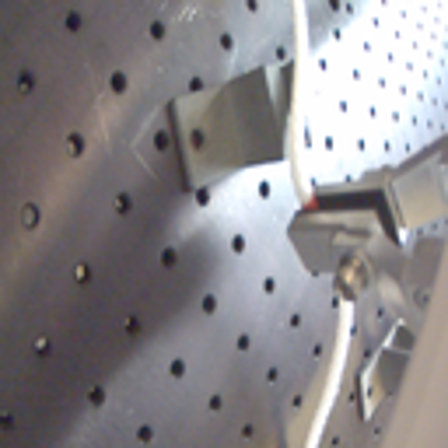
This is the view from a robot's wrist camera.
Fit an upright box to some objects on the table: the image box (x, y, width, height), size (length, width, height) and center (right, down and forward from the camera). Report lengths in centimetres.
metal bracket: [168, 66, 122, 123], [5.2, 2.8, 2.8], [0.9, -3.1, 14.6] cm

